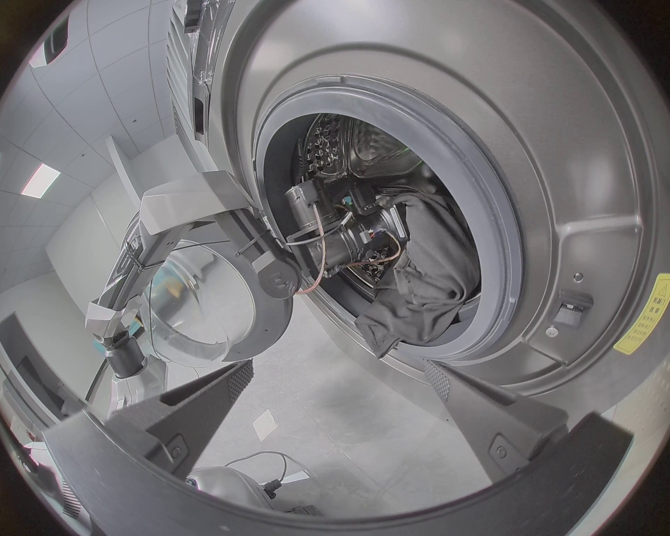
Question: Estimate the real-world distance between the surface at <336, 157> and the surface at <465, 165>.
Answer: 44.8 centimetres

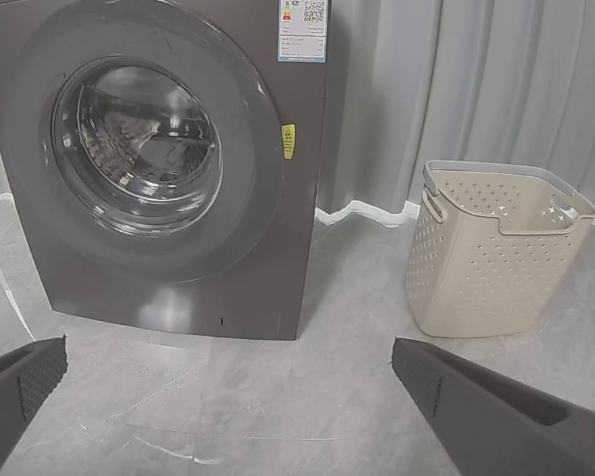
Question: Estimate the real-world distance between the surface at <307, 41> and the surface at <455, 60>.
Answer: 79.7 centimetres

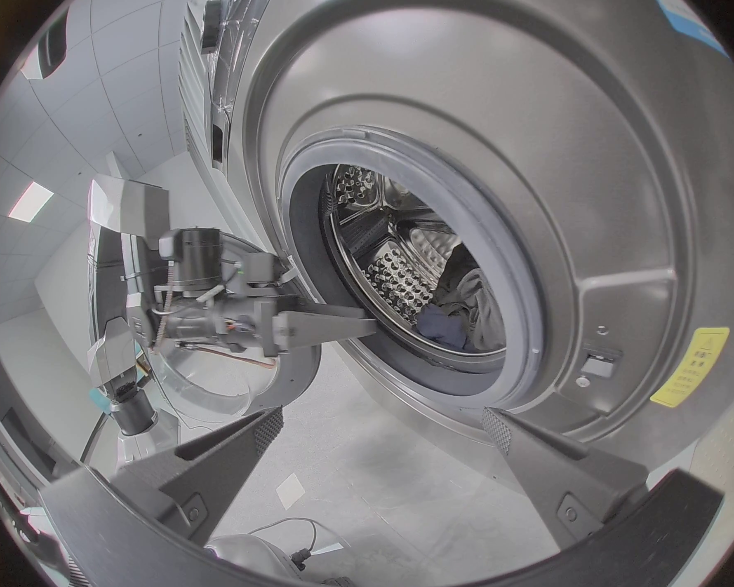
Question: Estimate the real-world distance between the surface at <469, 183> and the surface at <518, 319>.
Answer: 7.4 centimetres

